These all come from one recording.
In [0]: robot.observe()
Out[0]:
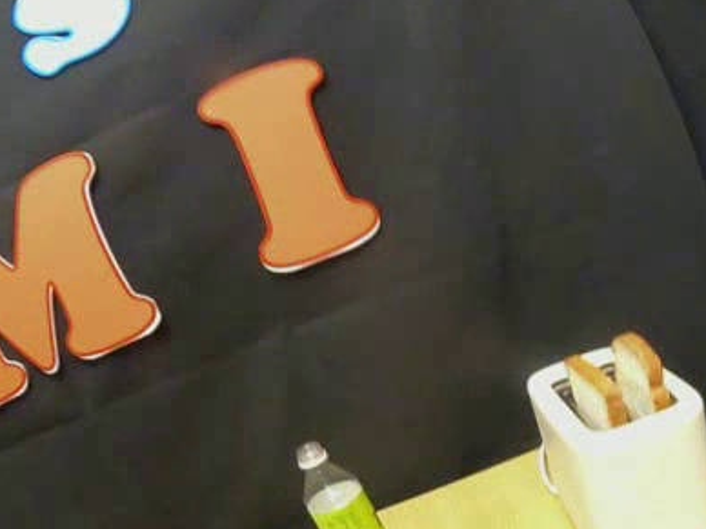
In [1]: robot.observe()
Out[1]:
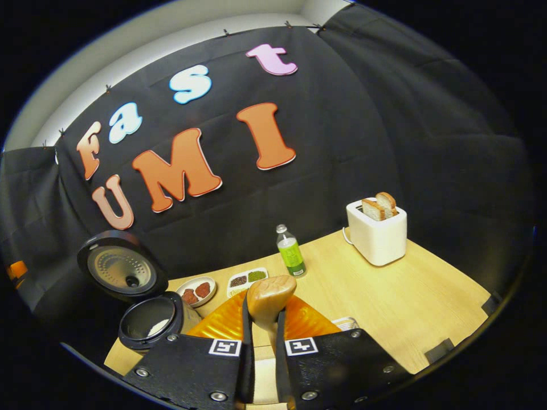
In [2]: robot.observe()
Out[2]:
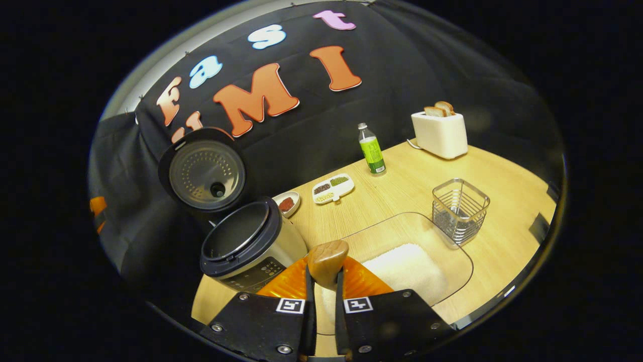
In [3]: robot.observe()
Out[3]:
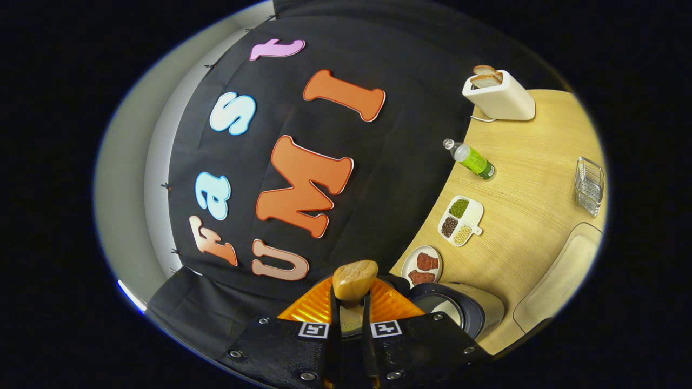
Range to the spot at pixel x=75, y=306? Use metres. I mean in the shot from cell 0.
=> 0.762
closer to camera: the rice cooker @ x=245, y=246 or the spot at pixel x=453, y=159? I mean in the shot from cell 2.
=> rice cooker @ x=245, y=246
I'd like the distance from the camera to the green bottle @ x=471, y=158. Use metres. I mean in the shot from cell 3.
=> 0.370
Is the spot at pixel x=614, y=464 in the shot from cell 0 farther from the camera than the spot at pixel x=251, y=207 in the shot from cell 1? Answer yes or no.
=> No
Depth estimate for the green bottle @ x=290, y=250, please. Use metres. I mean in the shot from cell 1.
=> 0.543
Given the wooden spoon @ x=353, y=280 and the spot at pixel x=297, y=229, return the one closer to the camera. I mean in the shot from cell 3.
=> wooden spoon @ x=353, y=280
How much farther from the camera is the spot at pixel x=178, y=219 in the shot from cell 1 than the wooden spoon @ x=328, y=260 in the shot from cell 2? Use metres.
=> 0.658
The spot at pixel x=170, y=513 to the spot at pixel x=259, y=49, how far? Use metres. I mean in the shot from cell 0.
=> 0.778
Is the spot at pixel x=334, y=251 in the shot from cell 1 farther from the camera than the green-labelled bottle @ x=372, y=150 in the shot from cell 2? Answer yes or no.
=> Yes
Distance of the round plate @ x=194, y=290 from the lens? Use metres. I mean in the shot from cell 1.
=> 0.631
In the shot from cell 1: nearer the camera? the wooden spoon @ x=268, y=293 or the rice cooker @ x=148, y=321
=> wooden spoon
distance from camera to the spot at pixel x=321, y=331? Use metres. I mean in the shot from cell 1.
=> 0.076
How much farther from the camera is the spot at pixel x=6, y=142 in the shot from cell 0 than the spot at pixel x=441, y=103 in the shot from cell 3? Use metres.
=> 0.207
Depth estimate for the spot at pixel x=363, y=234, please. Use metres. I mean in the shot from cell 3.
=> 0.734
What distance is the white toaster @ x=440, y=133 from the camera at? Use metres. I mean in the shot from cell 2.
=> 0.389
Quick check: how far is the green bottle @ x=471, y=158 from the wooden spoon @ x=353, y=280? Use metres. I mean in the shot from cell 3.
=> 0.468
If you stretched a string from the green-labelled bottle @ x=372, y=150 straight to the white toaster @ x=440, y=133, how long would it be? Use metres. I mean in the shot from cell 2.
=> 0.251
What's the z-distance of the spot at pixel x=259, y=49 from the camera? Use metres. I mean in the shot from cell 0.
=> 0.752
